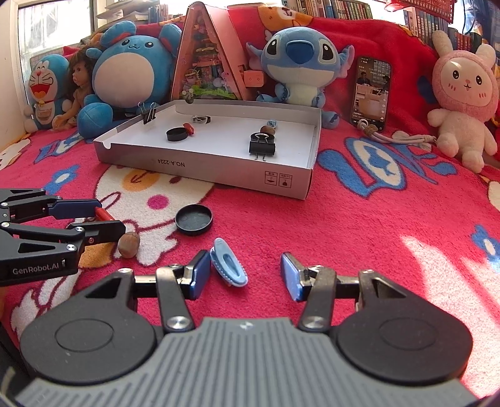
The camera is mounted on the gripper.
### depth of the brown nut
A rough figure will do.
~7 inches

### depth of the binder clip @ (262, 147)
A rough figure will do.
~11 inches

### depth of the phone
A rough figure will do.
~15 inches

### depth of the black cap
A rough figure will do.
~8 inches

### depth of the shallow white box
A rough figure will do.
~9 inches

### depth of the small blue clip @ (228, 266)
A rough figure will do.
~6 inches

